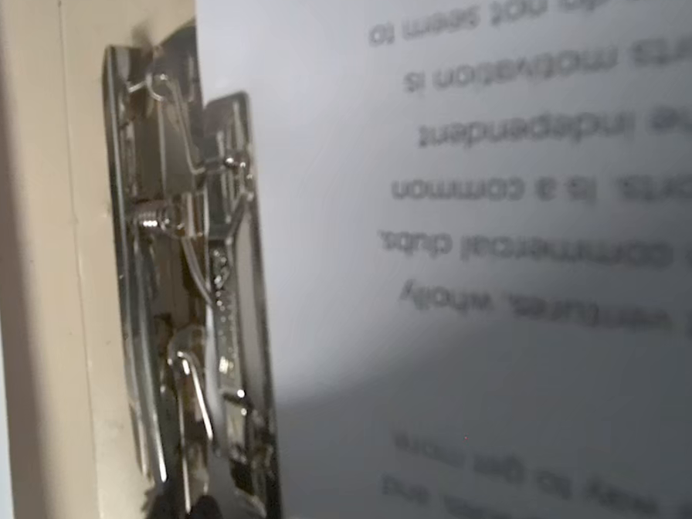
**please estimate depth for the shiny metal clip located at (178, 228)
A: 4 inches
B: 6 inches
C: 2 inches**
A

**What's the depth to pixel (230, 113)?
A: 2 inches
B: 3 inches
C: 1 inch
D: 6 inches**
B

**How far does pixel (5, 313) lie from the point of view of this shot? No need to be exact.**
5 inches

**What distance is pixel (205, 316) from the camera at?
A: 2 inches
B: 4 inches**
B

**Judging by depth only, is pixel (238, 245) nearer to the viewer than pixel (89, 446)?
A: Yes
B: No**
A

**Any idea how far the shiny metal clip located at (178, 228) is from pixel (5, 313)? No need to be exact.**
3 inches

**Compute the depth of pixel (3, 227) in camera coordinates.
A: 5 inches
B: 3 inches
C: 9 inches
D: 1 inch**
A

